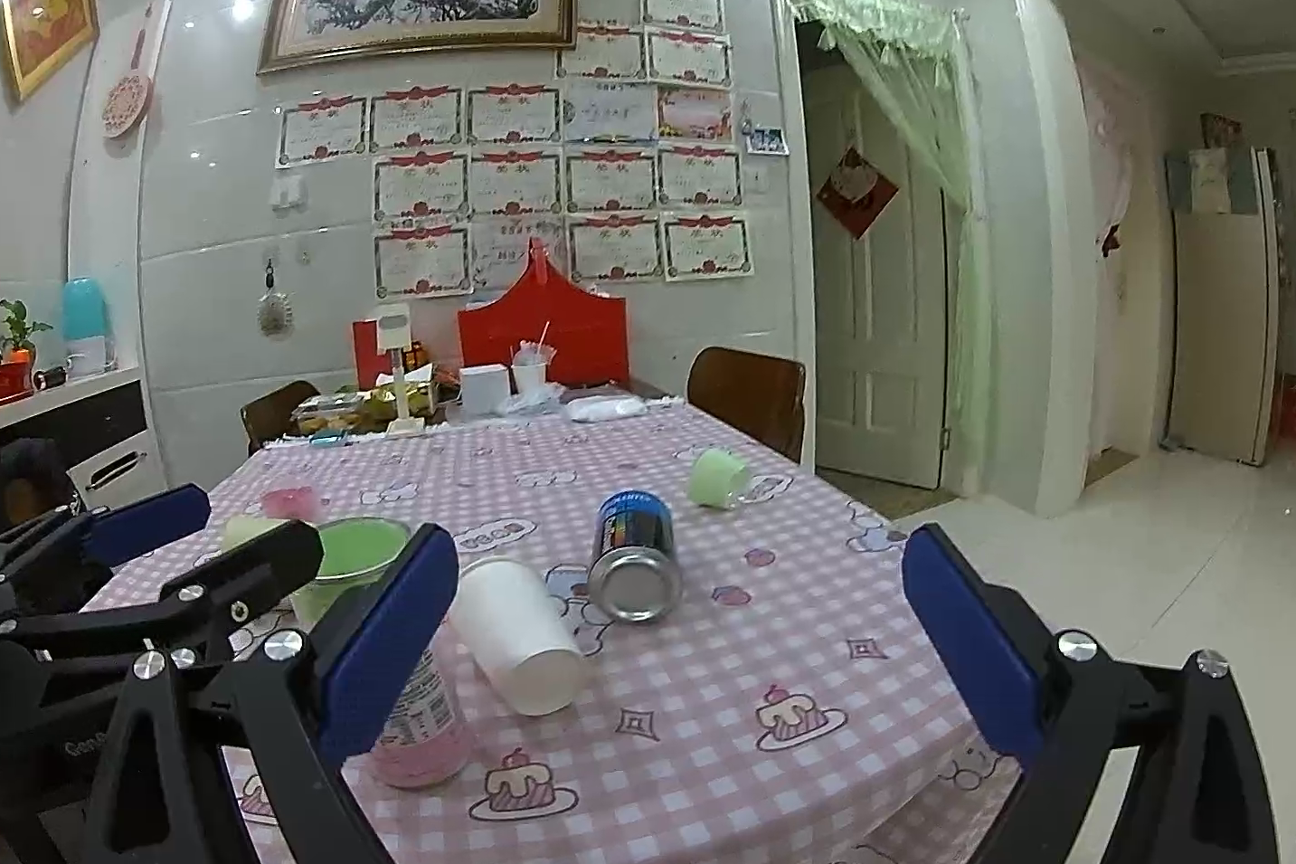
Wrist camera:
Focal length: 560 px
Suppose the image is rotated so its left edge becomes the top edge. Would the light green cup at (718,477) be above or below the white paper cup at (502,616)?
(A) below
(B) above
Answer: A
Leave the rightmost of the two items and take the other. Which one gets taken, the light green cup at (718,477) or the white paper cup at (502,616)?
(A) the white paper cup
(B) the light green cup
Answer: A
Suppose scene points in front of the lens get negative z values. Which object's z is the minimum of the two, the light green cup at (718,477) or the white paper cup at (502,616)?
(A) the light green cup
(B) the white paper cup
Answer: A
